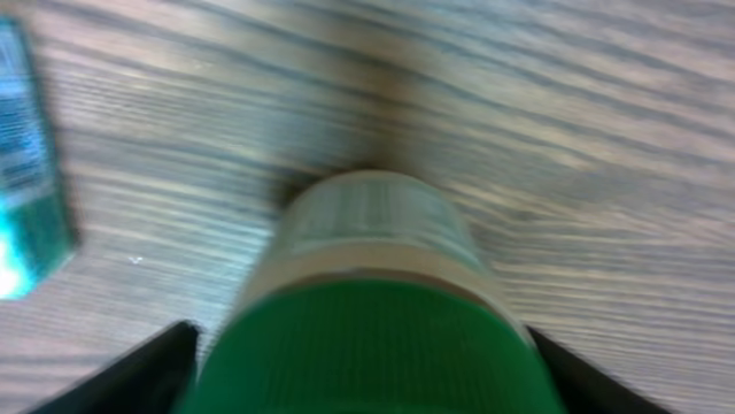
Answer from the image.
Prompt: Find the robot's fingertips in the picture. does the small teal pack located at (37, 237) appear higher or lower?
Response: higher

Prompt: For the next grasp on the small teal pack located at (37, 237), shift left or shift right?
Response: left

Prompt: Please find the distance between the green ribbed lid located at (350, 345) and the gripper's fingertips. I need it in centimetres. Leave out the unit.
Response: 4.2

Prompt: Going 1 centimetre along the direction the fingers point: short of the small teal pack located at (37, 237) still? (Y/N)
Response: Y

